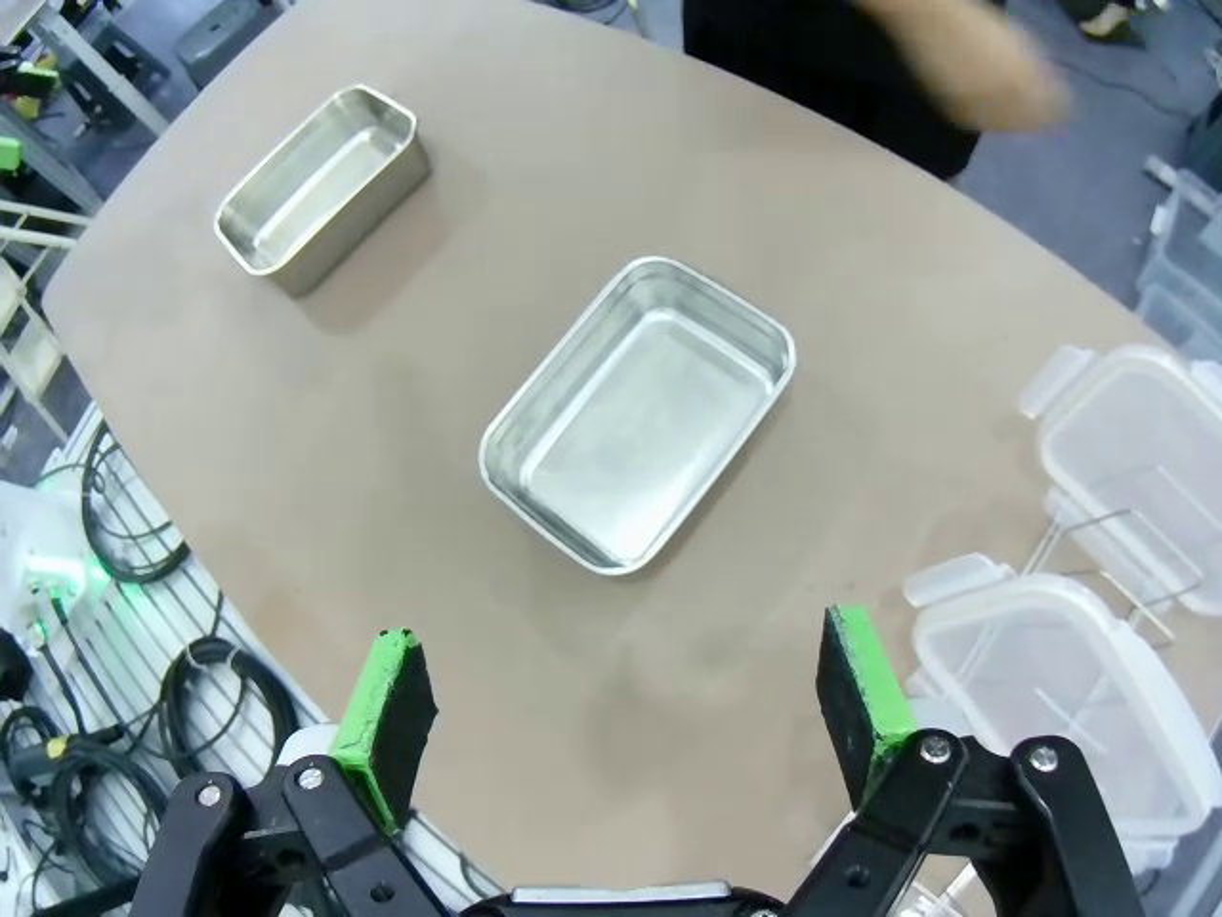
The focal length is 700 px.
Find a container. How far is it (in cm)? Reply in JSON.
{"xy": [625, 425], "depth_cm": 46.1}
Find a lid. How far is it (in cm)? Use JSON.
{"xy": [1131, 419], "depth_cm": 29.6}
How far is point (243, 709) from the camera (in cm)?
60.4
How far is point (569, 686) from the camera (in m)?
0.42
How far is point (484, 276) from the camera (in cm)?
51.0
